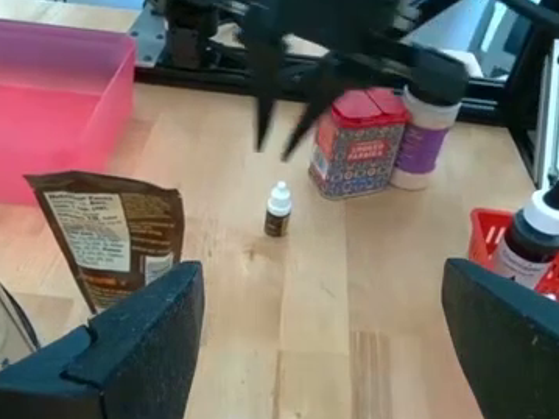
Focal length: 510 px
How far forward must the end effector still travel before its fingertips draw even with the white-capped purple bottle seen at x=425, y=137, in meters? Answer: Approximately 0.311 meters.
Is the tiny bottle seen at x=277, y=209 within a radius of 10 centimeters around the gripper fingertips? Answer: No.
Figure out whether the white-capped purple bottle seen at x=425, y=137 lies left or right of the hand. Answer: Right.
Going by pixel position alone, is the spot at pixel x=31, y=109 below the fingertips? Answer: No.
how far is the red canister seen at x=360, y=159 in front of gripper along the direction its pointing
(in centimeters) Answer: Approximately 30.5 centimeters.
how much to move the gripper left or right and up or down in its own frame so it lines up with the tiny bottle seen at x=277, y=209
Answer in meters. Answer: 0.008 meters left and 0.089 meters down.
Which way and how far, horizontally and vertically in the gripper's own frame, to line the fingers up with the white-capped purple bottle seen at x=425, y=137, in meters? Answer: 0.115 meters right and 0.047 meters down.
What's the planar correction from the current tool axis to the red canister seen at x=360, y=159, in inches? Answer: 2.4 inches right and 2.5 inches down.
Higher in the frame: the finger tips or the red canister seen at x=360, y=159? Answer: The red canister seen at x=360, y=159.
